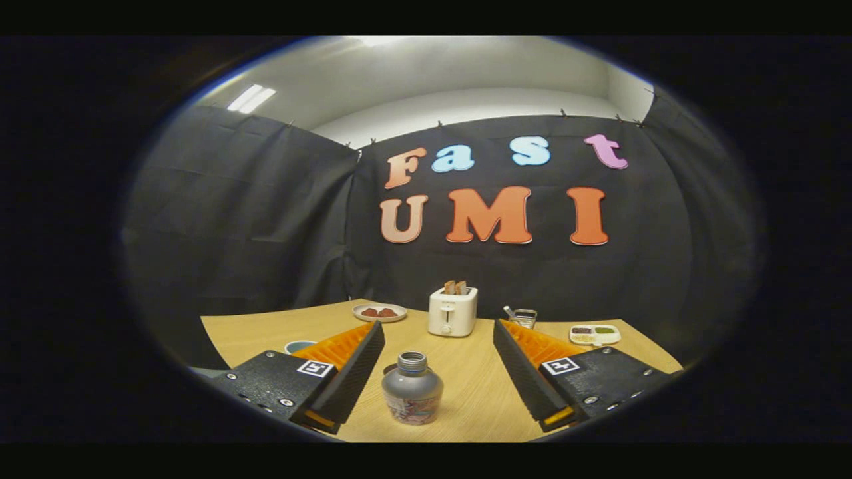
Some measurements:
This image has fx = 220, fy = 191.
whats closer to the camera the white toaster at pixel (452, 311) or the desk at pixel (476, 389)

The desk is closer.

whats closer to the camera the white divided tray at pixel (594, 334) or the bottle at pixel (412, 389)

The bottle is closer.

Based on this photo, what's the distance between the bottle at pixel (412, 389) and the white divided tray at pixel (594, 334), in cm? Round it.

59cm

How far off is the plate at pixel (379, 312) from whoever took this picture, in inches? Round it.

32in, roughly.

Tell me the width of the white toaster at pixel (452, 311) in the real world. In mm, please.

About 137mm across.

